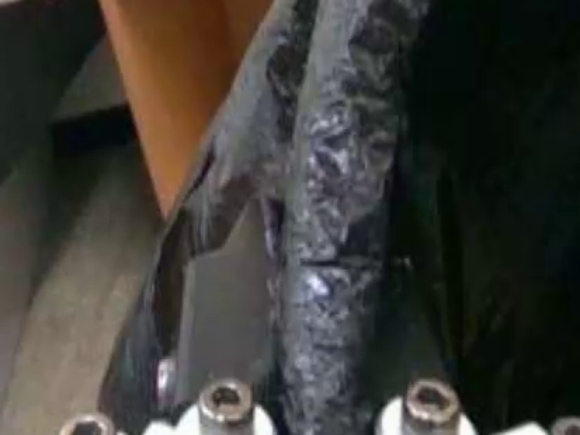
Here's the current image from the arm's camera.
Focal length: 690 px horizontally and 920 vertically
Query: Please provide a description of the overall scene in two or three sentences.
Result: The view is dominated by shiny, crinkled black material that resembles plastic sheeting, with a dark area to the right. An orange-brown surface stands behind it at the upper left, and a flat grey surface shows through an opening in the black material. Metal screws and white parts, probably belonging to the gripper, are visible along the bottom edge.
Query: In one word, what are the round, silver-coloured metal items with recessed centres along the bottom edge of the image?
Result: Screws
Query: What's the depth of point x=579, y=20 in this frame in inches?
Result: 7.3 inches
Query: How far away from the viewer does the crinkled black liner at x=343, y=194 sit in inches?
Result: 4.1 inches
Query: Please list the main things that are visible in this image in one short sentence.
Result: The image shows crinkled black plastic-like material, an orange-brown surface, a flat grey surface, and metal screws with white parts.
